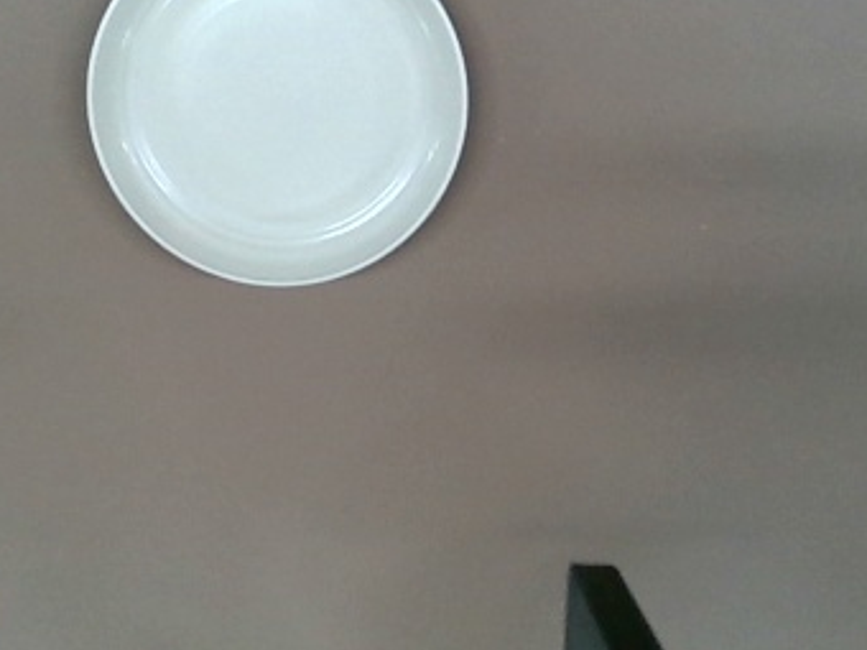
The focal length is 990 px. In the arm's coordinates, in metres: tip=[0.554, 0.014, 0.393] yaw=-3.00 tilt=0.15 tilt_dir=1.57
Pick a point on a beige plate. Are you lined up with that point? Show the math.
Beige plate: at (279, 98)
Where the gripper would land: (338, 150)
Gap right in the image ≈ -0.031 m
Gap up in the image ≈ 0.029 m
Image right, in the arm's axes = (cos(yaw), sin(yaw)) = (cos(-3.00), sin(-3.00)) = (-0.990, -0.141)
Image up, in the arm's axes = (-sin(yaw), cos(yaw)) = (0.141, -0.990)
Move = gap right × image right + gap up × image up = -0.031 × (-0.990, -0.141) + 0.029 × (0.141, -0.990) = (0.035, -0.024) m
Target = tip + move = (0.554, 0.014) + (0.035, -0.024) = (0.589, -0.010) m
Distance to move = √(0.035² + (-0.024)²) = 0.042 m
Lined up (within 0.02 m)? 0.042 ≥ 0.02, so no
